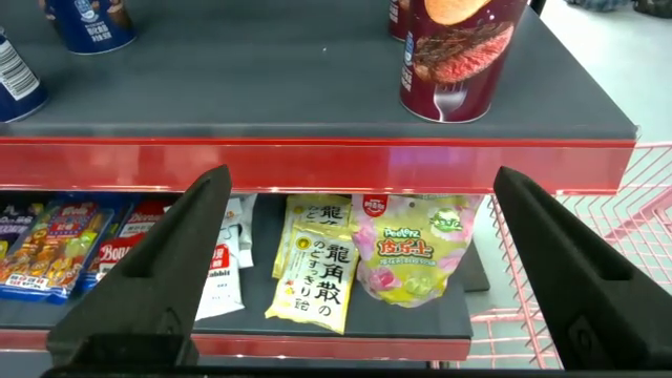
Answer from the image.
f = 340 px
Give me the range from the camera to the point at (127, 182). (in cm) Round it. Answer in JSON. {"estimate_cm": 26}
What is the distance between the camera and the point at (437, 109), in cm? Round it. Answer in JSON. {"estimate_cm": 23}
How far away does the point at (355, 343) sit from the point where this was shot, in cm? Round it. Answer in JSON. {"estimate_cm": 55}
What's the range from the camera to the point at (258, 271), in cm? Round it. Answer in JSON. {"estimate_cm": 62}
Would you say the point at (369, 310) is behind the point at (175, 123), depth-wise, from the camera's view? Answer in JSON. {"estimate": true}
